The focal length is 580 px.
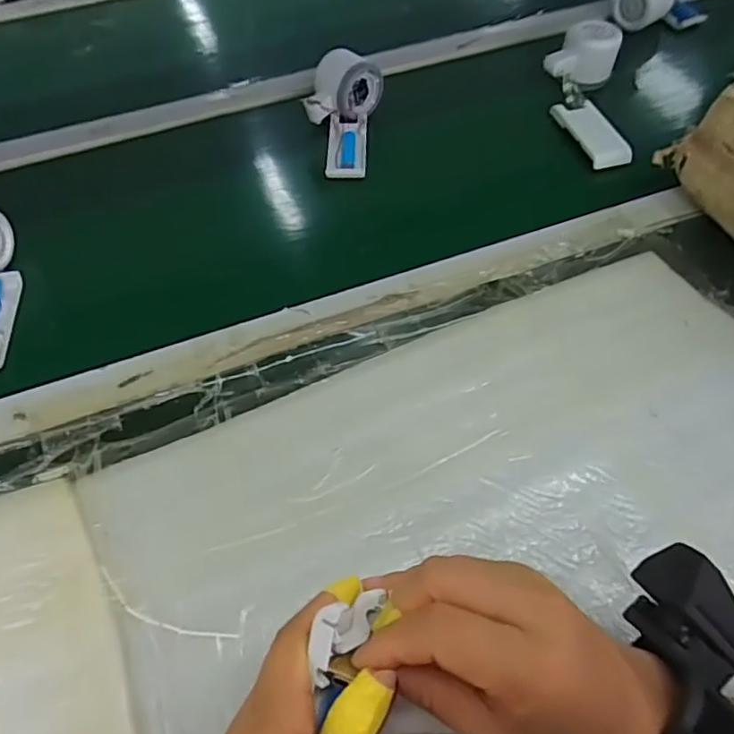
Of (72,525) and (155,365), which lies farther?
(155,365)

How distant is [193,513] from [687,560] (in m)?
0.28

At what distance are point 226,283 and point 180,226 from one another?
81mm

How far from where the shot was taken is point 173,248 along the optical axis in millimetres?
618

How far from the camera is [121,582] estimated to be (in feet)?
1.14

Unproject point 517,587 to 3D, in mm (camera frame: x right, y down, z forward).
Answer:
(59, 87, 231)

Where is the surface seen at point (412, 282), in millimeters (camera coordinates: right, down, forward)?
(38, -72, 494)

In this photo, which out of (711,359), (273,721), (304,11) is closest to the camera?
(273,721)

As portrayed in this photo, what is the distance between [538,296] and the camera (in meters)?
0.47

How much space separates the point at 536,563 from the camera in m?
0.36

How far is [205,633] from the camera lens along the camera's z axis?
1.099ft

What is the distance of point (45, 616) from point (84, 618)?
0.075 ft

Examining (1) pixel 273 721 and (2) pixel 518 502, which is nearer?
(1) pixel 273 721

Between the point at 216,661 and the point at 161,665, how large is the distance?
31 mm

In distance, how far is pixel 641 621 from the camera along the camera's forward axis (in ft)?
0.92

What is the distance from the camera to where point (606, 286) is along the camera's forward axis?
0.48 m

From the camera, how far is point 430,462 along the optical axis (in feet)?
1.30

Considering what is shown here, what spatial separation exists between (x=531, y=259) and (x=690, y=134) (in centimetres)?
17.4

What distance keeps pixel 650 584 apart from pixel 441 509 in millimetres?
133

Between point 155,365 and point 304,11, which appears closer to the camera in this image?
point 155,365

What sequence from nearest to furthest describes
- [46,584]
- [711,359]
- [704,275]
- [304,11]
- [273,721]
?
[273,721], [46,584], [711,359], [704,275], [304,11]

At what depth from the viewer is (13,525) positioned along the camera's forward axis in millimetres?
360

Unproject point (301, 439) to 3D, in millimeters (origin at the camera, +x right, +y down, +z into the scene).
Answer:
(-47, 52, 408)
